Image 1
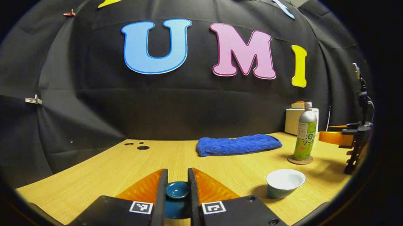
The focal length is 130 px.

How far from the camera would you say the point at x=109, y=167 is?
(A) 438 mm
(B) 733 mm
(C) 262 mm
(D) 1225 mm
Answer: C
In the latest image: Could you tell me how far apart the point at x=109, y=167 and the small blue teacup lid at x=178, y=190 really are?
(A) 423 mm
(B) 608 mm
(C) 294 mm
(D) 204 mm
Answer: C
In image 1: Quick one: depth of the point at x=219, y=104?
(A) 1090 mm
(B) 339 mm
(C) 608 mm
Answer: C
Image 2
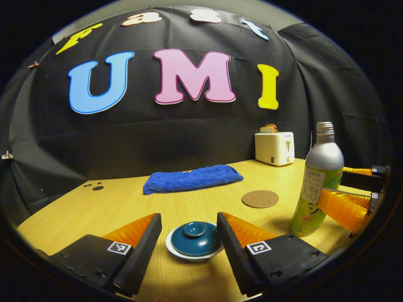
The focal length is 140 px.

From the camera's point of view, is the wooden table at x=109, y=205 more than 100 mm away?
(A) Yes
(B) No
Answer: A
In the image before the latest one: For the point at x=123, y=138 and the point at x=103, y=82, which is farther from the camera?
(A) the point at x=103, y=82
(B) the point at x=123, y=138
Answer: B
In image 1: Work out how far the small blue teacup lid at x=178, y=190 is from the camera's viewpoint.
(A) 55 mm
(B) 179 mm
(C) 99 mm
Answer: C
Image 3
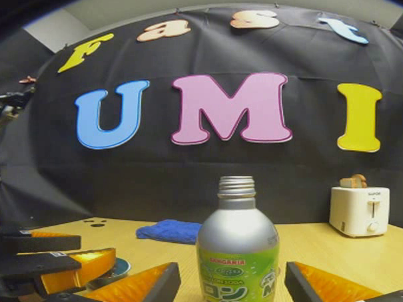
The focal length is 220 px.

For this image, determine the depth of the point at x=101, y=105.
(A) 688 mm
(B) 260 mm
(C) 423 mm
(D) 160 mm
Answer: A
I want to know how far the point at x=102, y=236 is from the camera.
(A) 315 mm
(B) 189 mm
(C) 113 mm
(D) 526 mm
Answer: D
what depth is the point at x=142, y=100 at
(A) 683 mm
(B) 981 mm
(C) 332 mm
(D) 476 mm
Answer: A
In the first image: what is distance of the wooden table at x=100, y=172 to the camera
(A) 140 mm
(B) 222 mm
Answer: B
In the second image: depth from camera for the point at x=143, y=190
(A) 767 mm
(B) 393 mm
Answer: B
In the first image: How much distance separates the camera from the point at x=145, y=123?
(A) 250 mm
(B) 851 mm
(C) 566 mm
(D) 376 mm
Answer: C
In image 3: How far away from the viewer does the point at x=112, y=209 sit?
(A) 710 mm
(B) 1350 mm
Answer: A
